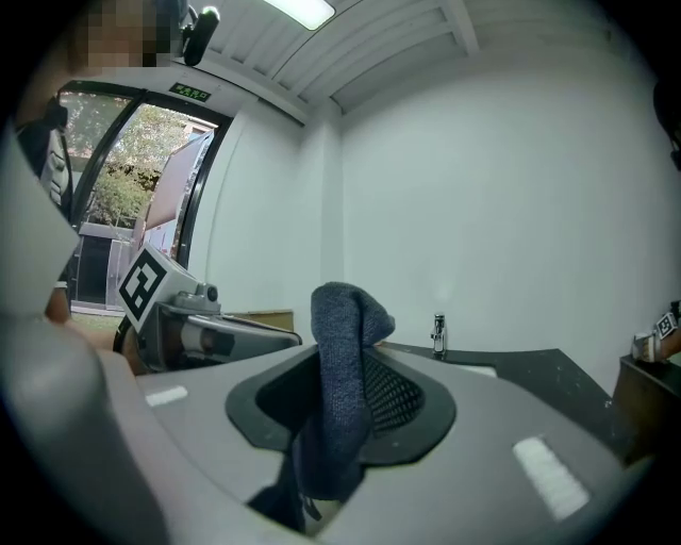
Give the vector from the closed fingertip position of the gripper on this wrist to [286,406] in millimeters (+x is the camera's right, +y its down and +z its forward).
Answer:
(-23, 21, -37)

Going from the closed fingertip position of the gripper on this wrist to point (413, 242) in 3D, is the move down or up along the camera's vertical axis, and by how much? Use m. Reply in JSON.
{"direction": "up", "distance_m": 0.187}

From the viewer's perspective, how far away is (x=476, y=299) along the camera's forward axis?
0.526 metres

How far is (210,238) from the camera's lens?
71.2 centimetres

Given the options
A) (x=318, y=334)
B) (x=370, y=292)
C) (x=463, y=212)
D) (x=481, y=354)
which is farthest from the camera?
(x=370, y=292)

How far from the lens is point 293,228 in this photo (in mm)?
1037

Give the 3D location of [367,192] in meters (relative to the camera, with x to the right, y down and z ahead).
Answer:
(0.155, -0.477, 0.920)

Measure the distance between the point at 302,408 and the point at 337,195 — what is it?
3.567 ft

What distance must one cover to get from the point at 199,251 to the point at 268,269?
1.324ft

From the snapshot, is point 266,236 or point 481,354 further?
point 266,236

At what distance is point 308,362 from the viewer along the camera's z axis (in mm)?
90

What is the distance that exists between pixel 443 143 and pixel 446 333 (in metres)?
0.947

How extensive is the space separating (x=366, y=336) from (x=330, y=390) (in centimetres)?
4.5

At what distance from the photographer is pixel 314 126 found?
108.0 cm

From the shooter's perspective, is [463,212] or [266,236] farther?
[266,236]

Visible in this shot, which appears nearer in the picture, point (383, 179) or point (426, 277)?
point (426, 277)

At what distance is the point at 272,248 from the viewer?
96.9 centimetres

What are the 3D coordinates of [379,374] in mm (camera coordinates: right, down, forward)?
(22, 61, 83)

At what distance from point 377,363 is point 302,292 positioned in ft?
2.845

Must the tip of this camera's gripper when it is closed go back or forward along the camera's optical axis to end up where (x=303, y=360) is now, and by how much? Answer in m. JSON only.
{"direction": "back", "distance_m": 0.020}

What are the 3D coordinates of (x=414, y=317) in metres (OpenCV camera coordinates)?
(0.333, 0.221, 0.689)

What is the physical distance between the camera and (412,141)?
29.39 inches

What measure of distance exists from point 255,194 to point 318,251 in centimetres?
58.3

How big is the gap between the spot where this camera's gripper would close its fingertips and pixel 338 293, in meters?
0.037

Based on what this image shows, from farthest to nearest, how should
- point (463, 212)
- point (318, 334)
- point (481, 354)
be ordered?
1. point (463, 212)
2. point (481, 354)
3. point (318, 334)

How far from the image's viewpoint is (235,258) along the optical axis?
0.808 meters

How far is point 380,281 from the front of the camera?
821mm
